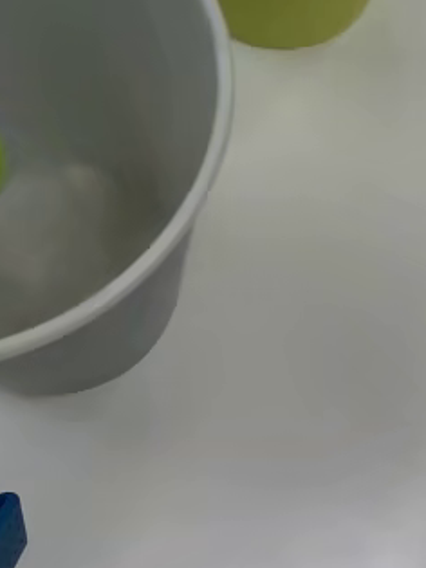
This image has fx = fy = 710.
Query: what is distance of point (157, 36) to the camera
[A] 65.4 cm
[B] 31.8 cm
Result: B
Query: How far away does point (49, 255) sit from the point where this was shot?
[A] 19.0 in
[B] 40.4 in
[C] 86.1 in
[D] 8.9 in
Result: A
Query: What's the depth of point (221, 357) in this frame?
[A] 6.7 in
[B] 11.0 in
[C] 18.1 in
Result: C
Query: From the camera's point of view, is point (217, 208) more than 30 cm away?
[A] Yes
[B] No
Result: A
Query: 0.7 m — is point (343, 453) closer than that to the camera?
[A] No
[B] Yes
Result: B
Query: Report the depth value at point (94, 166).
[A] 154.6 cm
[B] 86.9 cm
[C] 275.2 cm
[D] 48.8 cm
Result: D
